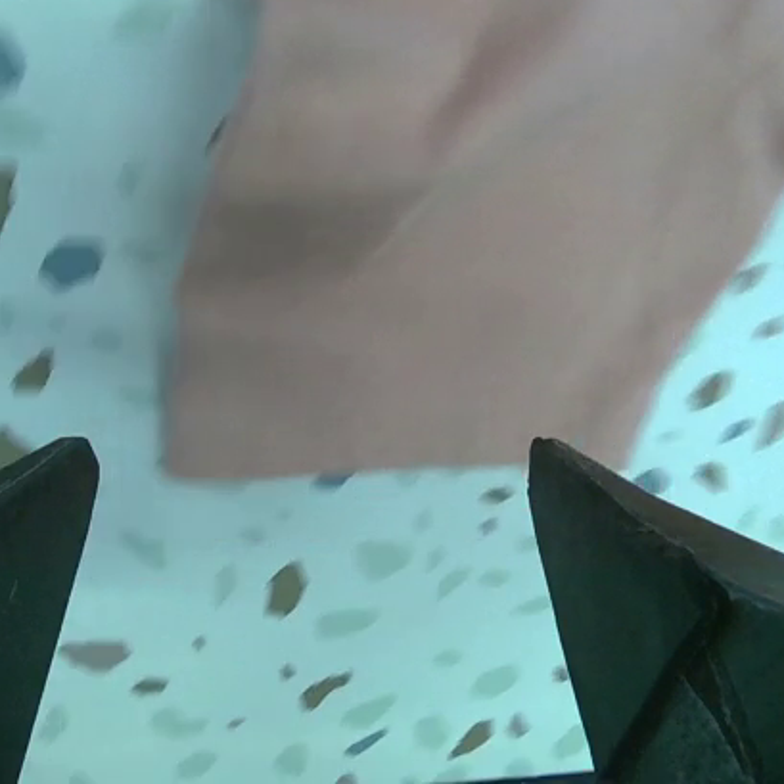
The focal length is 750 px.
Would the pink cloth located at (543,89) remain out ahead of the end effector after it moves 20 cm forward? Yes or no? no
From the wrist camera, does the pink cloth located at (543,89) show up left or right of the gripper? right
